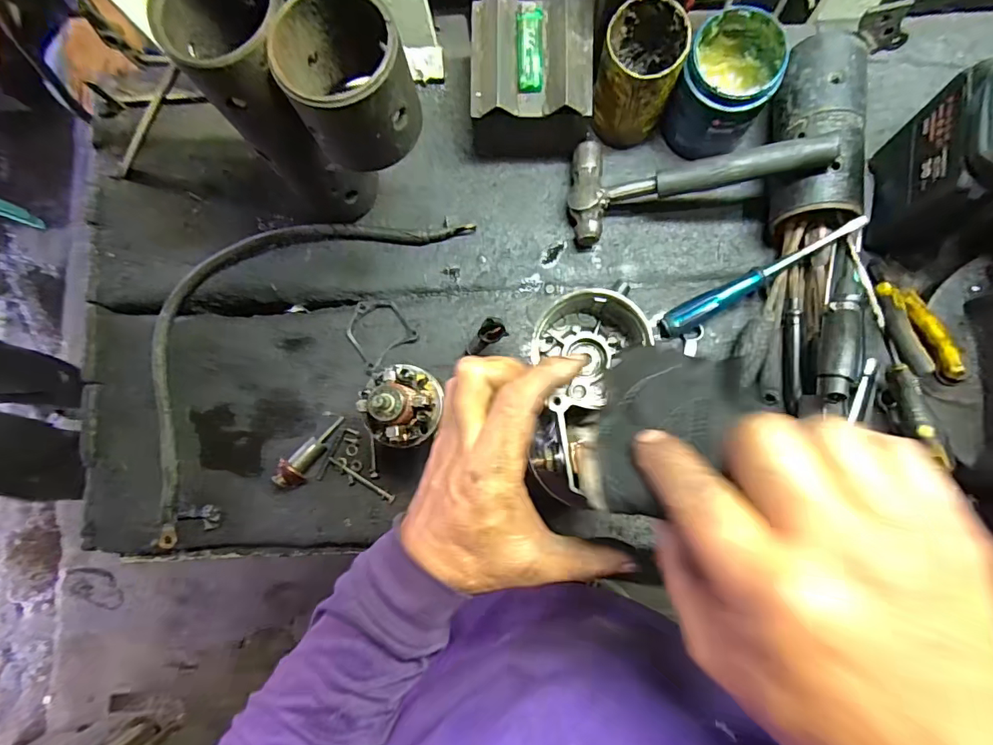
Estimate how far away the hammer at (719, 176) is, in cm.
47.5
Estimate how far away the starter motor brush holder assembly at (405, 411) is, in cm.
40.3
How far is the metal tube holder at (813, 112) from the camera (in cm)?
48.2
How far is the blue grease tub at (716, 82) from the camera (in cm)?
48.0
